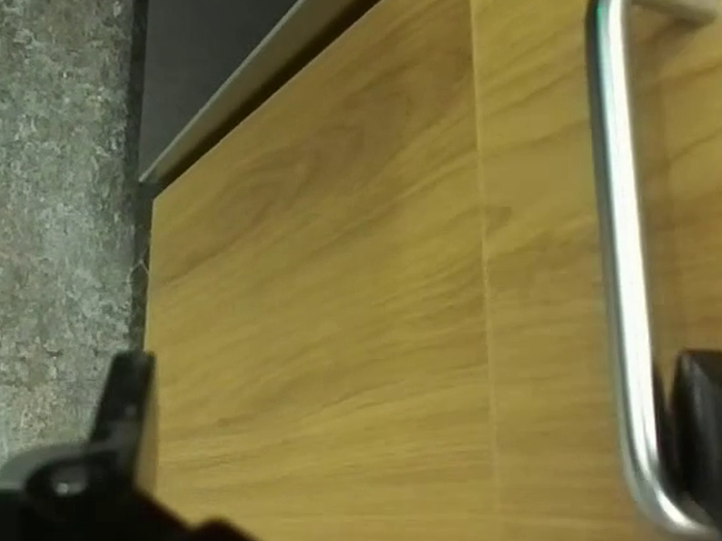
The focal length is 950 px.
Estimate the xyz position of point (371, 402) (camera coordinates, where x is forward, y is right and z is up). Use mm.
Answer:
(494, 4, -68)

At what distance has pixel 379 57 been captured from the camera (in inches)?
20.84

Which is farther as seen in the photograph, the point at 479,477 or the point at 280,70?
the point at 280,70

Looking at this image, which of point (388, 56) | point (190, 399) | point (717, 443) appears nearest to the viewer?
point (717, 443)

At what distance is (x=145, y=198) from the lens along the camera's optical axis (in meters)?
0.906

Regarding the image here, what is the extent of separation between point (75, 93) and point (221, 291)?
370 mm

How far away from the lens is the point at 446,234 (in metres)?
0.456

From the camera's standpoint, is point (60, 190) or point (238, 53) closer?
point (238, 53)

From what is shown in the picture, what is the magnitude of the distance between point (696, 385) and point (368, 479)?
1.131ft

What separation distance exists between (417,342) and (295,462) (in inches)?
5.38

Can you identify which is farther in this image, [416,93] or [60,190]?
[60,190]

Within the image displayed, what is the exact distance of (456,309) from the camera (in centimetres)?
44.3

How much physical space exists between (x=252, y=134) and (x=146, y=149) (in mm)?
201

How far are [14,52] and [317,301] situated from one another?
0.530 meters

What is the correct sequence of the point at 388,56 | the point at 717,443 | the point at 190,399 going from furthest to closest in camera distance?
the point at 190,399
the point at 388,56
the point at 717,443

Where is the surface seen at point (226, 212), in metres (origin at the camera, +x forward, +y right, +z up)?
(0.692, -0.100, 0.043)

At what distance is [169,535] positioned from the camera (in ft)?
0.317

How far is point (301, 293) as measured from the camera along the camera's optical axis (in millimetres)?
576

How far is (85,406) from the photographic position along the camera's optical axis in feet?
2.862

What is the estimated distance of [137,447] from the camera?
125 mm

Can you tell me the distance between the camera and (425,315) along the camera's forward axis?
1.517 ft

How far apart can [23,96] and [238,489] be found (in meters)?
0.497

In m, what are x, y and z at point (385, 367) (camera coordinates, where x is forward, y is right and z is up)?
(0.488, 0.011, -0.049)
